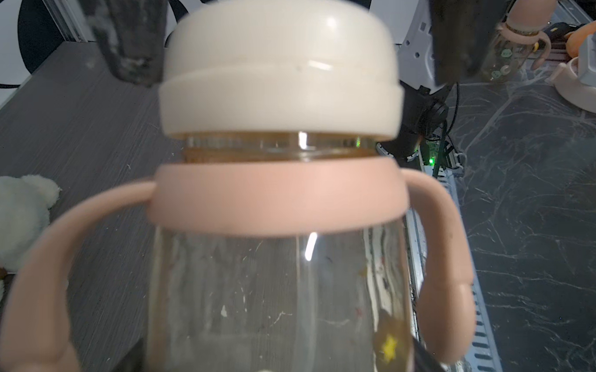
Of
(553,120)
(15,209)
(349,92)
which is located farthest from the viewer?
(553,120)

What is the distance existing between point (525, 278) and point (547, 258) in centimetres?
4.9

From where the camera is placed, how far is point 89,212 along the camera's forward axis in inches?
2.30

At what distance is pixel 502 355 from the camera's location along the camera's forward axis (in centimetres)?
35.1

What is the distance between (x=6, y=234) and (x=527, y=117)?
807mm

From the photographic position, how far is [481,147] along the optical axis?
1.738 feet

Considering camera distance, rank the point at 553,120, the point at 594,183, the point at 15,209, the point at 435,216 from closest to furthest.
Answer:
1. the point at 435,216
2. the point at 15,209
3. the point at 594,183
4. the point at 553,120

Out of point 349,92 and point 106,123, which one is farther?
point 106,123

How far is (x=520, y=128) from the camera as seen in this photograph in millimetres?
562

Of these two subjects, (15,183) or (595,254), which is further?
(595,254)

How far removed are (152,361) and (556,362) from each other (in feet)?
1.470

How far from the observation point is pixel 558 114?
58.7 cm

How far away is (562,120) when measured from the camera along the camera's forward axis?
0.577 m

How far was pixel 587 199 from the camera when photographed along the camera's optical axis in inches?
18.94

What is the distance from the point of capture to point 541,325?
37.4 centimetres

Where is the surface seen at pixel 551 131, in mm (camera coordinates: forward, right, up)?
(560, 444, 90)

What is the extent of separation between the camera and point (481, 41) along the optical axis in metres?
0.071

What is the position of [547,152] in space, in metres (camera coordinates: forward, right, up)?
(0.530, 0.413, 0.053)

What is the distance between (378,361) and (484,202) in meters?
0.480

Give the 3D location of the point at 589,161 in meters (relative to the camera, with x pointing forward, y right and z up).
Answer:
(0.525, 0.472, 0.038)

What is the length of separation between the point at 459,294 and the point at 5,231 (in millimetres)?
421

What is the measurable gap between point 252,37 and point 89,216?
48mm

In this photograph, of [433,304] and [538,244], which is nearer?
[433,304]
